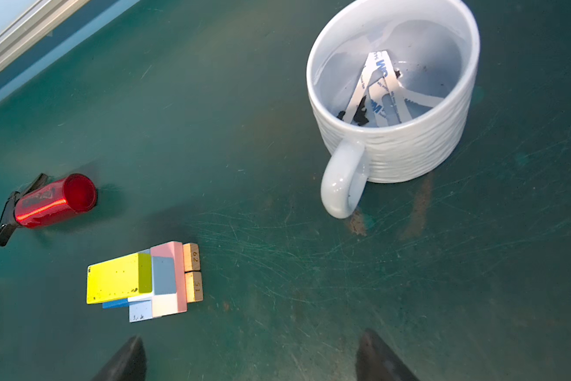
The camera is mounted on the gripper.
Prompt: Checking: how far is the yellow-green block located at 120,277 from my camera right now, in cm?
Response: 23.7

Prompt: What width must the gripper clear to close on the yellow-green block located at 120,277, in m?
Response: 0.031

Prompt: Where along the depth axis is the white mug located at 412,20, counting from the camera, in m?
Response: 0.194

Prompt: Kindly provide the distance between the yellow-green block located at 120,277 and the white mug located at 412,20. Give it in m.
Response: 0.277

